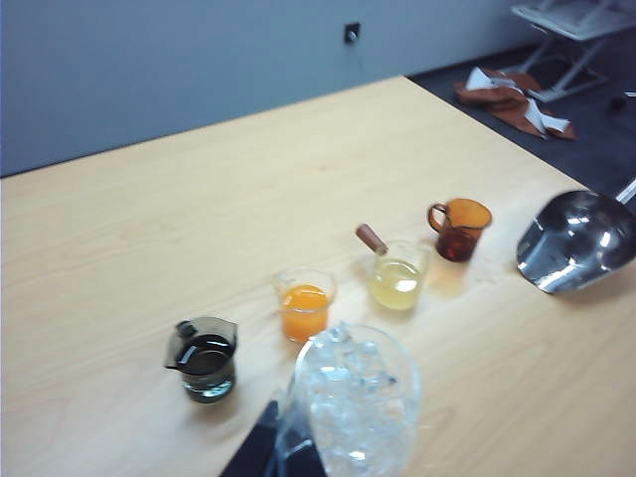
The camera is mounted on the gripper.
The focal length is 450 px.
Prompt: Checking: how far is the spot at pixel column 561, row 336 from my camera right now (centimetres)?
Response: The spot at pixel column 561, row 336 sits about 51.1 centimetres away.

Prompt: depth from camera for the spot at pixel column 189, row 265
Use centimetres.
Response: Looks like 54.2 centimetres.

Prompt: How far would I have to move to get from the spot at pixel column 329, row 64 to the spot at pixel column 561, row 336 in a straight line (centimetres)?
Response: 204.7 centimetres or so.

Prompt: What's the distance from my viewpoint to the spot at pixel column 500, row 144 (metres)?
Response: I'd estimate 0.803 metres.

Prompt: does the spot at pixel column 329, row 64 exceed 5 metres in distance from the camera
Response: no

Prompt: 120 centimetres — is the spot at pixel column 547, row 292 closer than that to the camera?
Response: yes

